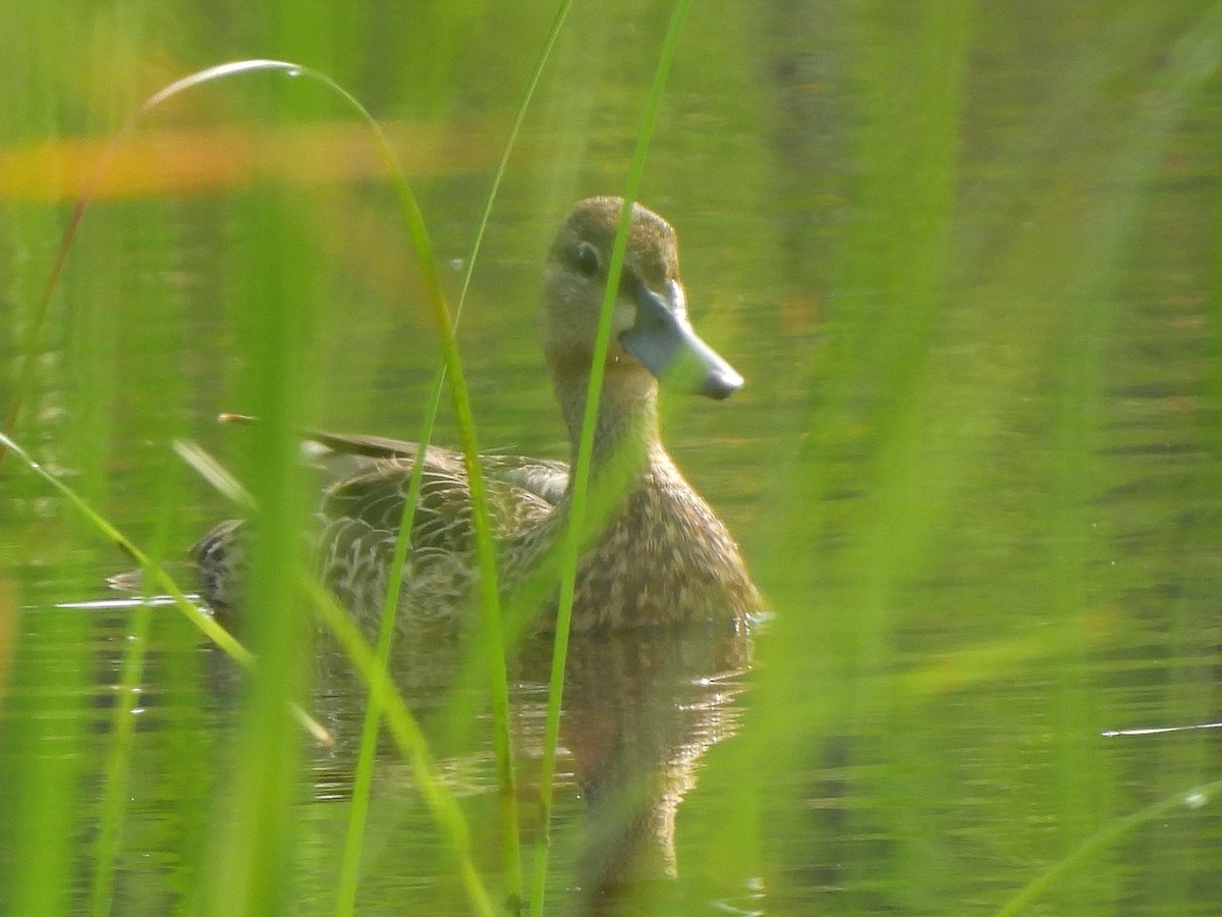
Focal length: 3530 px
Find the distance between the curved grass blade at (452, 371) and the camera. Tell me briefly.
It's 1.43 metres away.
